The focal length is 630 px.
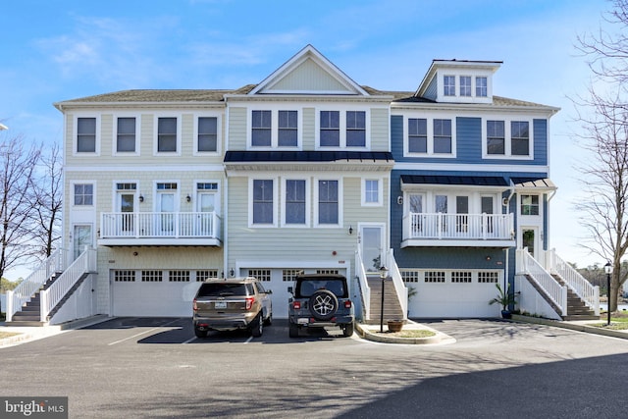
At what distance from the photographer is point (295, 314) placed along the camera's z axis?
1712cm

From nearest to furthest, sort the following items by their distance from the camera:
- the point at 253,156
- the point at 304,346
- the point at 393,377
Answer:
the point at 393,377
the point at 304,346
the point at 253,156

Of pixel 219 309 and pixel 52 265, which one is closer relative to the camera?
pixel 219 309

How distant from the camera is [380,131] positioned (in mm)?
25297

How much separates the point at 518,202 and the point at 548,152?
247cm

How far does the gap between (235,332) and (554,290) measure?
38.3 feet

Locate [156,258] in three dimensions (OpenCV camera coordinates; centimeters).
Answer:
(-639, 199, 2538)

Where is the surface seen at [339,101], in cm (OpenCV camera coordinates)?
(101, -435, 2520)

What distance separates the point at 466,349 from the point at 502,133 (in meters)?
13.9

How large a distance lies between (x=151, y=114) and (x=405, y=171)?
35.2 ft

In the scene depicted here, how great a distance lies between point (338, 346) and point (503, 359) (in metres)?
4.17

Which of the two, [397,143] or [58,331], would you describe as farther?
[397,143]

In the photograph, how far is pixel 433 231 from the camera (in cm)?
2459

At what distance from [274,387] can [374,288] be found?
12.8m

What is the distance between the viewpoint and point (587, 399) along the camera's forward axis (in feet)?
29.6

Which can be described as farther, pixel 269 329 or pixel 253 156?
pixel 253 156

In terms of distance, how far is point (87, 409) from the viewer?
27.4 feet

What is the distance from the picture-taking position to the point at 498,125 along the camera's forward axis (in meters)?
26.3

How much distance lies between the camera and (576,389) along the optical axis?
980 cm

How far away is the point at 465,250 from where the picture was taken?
84.5ft

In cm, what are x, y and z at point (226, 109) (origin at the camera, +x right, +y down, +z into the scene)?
(-358, -408, 2550)

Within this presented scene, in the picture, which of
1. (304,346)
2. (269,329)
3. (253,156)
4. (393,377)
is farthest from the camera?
(253,156)

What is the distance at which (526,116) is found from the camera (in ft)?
86.4
